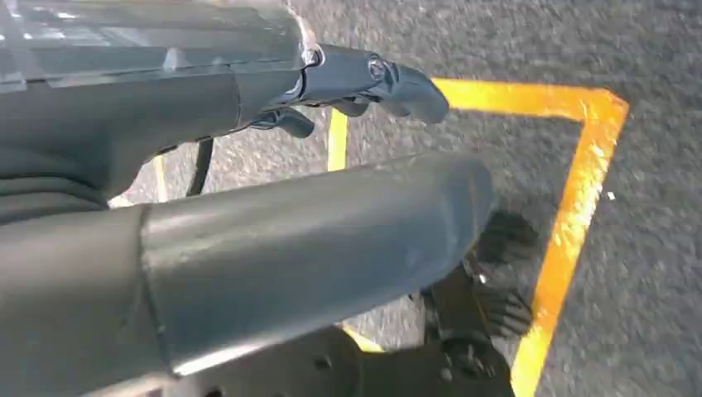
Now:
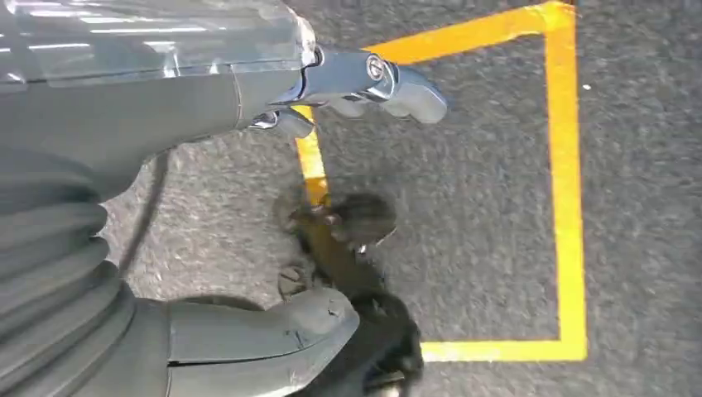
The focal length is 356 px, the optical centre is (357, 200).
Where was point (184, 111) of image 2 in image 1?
moved
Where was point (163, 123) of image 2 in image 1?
moved
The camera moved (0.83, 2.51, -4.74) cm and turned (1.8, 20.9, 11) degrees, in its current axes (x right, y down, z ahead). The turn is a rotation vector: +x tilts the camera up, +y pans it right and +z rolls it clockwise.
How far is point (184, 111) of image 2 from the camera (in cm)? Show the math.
Same point in image 1: it moved, so can't triangulate
Depth by eye ≈ 7.1 cm
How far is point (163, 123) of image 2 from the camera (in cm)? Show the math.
Same point in image 1: it moved, so can't triangulate
Depth by eye ≈ 7.0 cm
